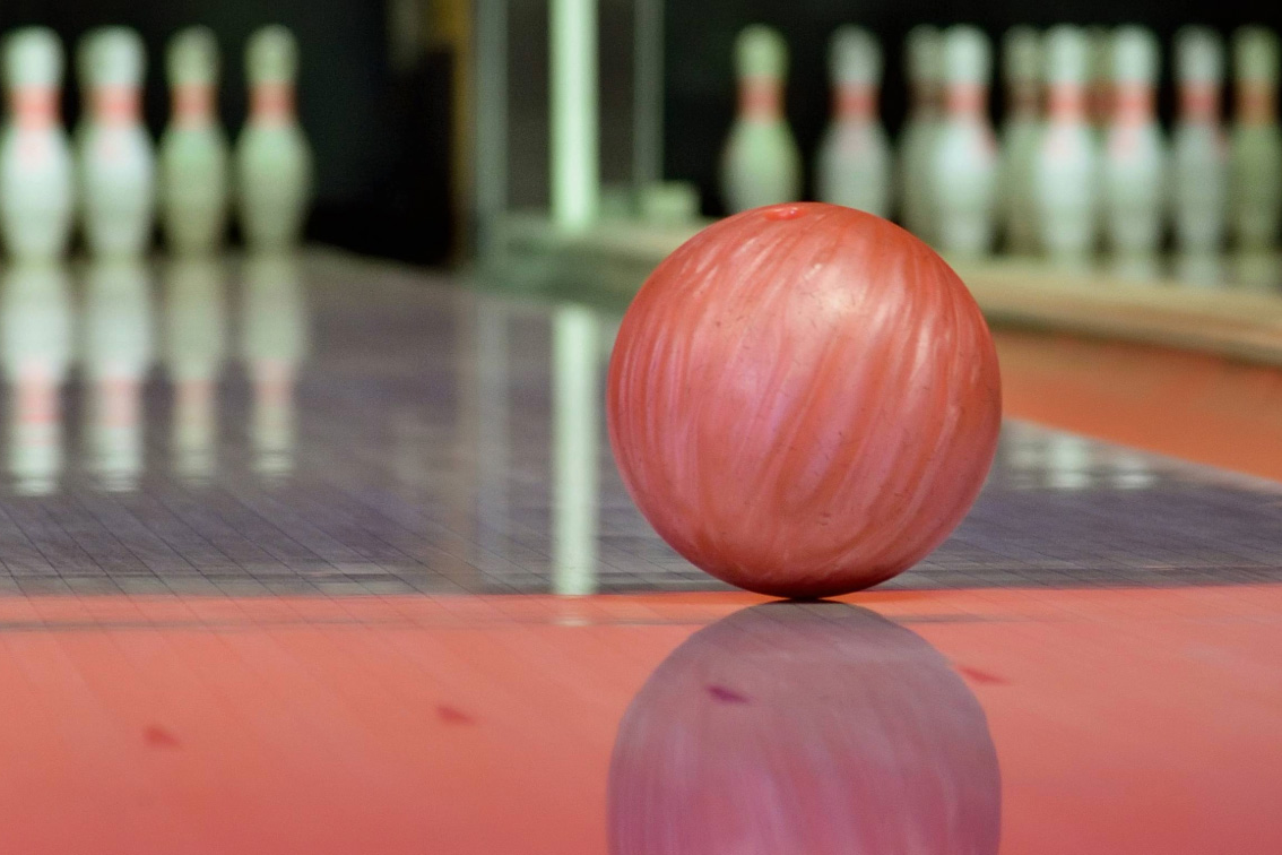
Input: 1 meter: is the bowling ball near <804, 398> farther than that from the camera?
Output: Yes.
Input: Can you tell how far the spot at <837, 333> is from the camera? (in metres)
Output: 2.22 meters.
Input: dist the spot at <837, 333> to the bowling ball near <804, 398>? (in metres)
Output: 0.04 meters.
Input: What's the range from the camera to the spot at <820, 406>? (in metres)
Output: 2.21 meters.
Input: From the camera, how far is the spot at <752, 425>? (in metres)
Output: 2.22 meters.
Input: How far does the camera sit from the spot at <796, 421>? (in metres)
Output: 2.22 meters.
